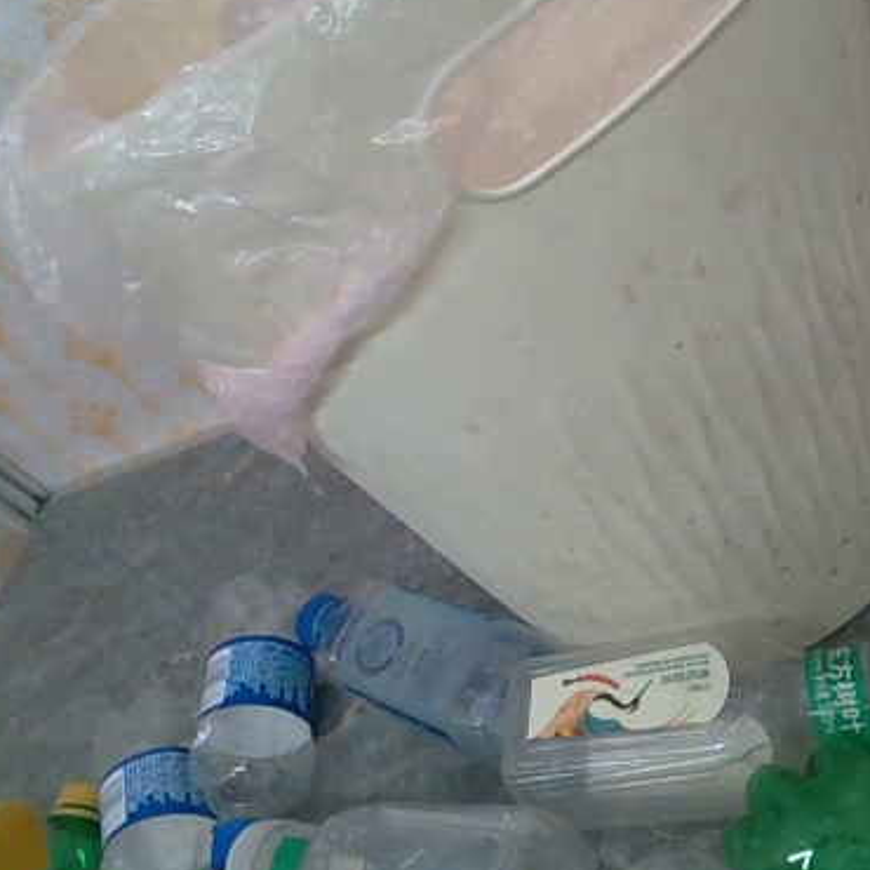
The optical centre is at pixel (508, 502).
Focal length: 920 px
vector from the fingertips to the green bottle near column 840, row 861, camera axes (x right, y down, z forward), in centimetres?
=> (9.7, 7.0, 17.4)
Tell me the x, y, z offset in centimetres from the gripper's fingertips to the blue label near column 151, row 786, along camera axes x right, y down, z forward.
=> (-17.6, 10.5, 35.8)
